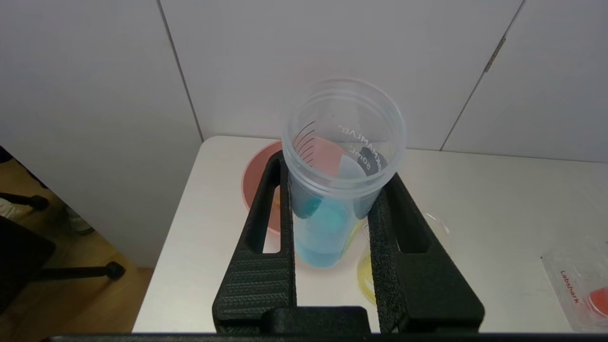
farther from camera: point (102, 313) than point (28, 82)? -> Yep.
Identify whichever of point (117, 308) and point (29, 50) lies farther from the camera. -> Point (117, 308).
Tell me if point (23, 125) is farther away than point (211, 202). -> Yep.
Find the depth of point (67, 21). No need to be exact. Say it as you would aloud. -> Thirty-seven centimetres.
